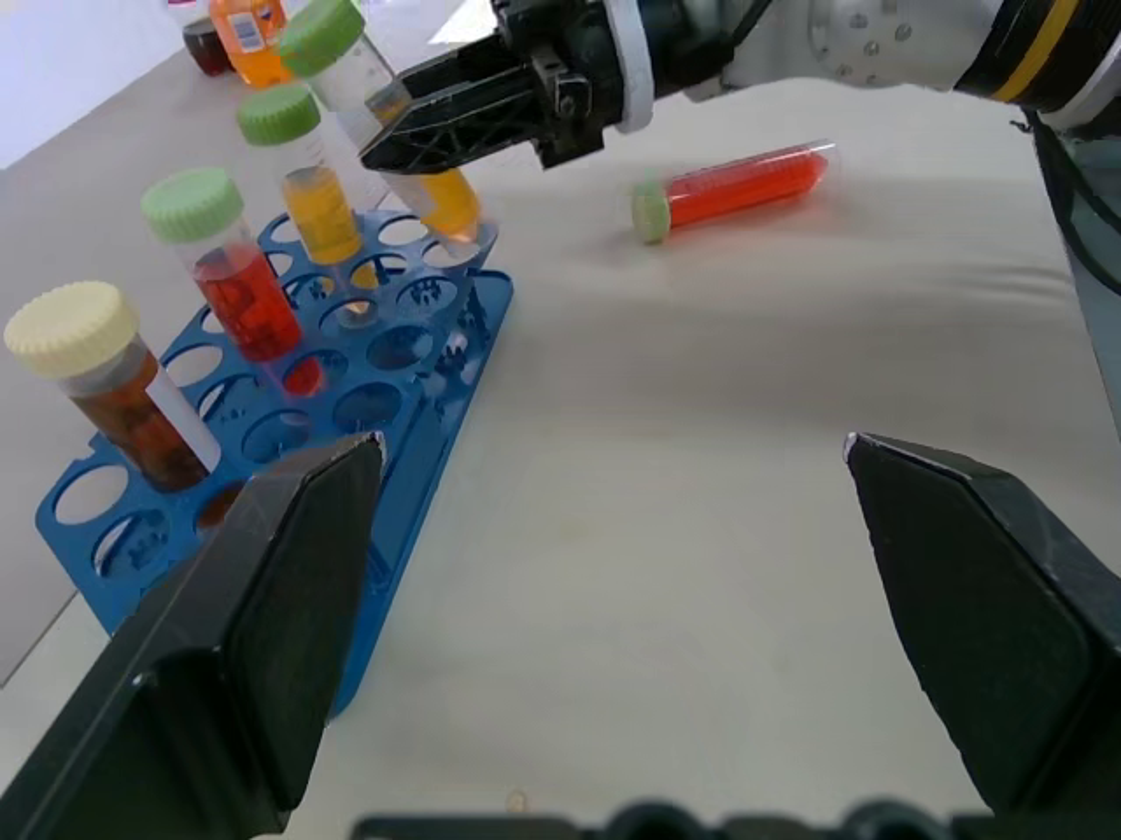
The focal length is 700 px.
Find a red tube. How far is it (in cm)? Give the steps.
Location: (736, 184)
Edge pixels: (633, 218), (825, 168)
Size in the image = √((825 - 633)² + (218 - 168)²) = 198 px
Physical size ≈ 11.2 cm
Depth = focal length · physical size / size in the image = 700 · 11.2 / 198 = 39.6 cm
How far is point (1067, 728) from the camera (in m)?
0.06
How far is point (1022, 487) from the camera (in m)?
0.07
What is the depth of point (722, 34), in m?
0.27
